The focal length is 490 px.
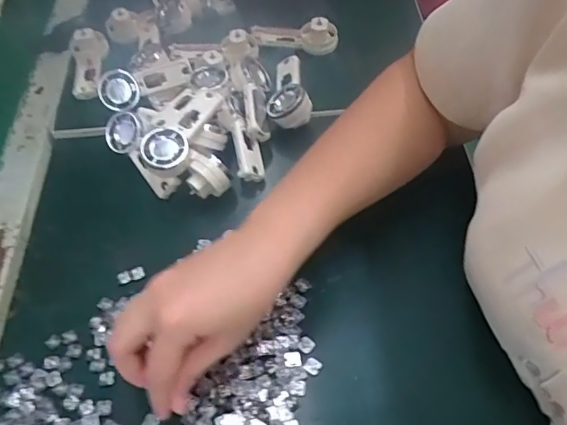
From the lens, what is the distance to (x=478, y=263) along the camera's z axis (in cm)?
27.9

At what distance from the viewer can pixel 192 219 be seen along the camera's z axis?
42.7 cm

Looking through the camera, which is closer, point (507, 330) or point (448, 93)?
point (507, 330)

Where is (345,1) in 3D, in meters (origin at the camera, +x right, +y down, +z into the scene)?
(0.110, -0.378, 0.873)

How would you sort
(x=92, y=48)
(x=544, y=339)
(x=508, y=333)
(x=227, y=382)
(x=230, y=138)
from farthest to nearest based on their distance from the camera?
(x=92, y=48), (x=230, y=138), (x=227, y=382), (x=508, y=333), (x=544, y=339)

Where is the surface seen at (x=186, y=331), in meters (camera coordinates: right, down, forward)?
(-0.055, 0.067, 0.273)

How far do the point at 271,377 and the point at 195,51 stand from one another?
35.0cm

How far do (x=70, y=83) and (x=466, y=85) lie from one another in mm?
372

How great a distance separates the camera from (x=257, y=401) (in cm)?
33.7

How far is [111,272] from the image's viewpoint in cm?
39.9

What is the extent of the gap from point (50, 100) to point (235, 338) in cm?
36.3

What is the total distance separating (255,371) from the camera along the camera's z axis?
0.348 m

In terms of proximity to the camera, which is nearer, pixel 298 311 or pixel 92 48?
pixel 298 311

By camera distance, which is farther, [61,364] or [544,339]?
[61,364]

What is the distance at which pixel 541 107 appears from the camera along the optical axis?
25.3cm

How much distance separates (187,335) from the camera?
274 millimetres

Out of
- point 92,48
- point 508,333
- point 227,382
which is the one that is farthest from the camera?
point 92,48

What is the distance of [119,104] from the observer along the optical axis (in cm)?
47.6

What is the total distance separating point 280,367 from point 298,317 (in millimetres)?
40

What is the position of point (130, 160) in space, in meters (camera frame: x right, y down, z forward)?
(-0.140, -0.048, 0.441)

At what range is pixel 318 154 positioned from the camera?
35.2cm

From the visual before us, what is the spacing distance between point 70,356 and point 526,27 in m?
0.367

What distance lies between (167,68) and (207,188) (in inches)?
5.88
